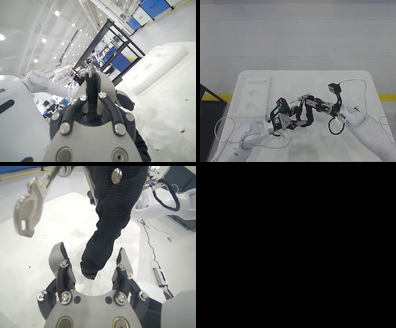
Does the camera see the key at <91, 68> at a greater distance than the spot at pixel <106, 41>? Yes or no?
No.

Report the depth value at the spot at pixel <78, 15>. [metres]
4.58 metres.

Farther one, the spot at pixel <71, 54> or the spot at pixel <16, 124>?
The spot at pixel <71, 54>.

Measure the key at <91, 68> to the spot at pixel <78, 15>, straight line. [metres]
6.16 metres.

Please verify whether the lens is less than 2 metres from the spot at pixel <63, 34>. Yes or no?
No.

Next: the spot at pixel <155, 131> or the spot at pixel <60, 111>, which is closer to the camera?
The spot at pixel <60, 111>.

How far apart are the spot at pixel <155, 131> and the spot at pixel <60, 111> in real space, point to point? [metres]
0.29 metres.

What's the spatial distance between the spot at pixel <63, 34> and the spot at pixel <71, 54>? [metres]
1.64 metres.

